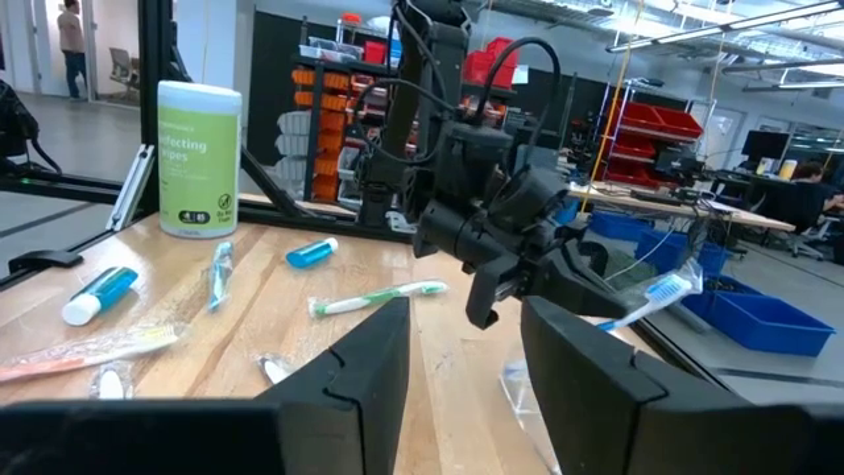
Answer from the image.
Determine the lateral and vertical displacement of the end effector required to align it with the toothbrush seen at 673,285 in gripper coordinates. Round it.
right by 18 cm, down by 9 cm
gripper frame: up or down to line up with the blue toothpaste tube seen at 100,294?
down
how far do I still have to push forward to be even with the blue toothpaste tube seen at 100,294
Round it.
approximately 26 cm
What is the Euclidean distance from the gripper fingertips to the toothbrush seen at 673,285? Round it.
approximately 28 cm
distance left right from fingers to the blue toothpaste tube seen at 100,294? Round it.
left by 32 cm
